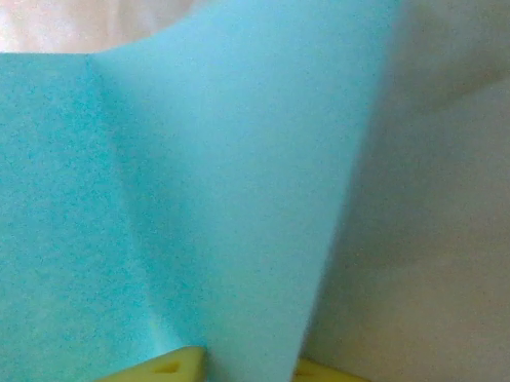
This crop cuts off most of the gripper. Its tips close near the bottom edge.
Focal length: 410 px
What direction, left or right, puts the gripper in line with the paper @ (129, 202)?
Left.

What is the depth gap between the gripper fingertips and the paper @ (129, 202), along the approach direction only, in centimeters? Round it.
About 2 centimeters.

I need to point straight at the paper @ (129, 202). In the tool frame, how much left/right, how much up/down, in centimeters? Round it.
Left 3 centimeters and up 3 centimeters.

